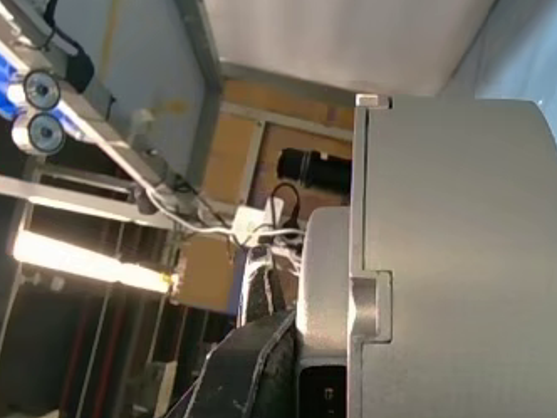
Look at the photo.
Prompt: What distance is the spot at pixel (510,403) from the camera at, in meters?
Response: 0.069m

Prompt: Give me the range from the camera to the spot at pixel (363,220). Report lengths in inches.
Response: 3.2in

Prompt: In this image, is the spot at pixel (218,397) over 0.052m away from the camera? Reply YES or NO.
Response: YES

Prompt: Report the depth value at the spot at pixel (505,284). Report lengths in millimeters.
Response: 73mm

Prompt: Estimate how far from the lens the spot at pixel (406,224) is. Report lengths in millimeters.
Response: 80mm

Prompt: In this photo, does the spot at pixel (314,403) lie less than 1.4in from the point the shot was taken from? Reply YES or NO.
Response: NO

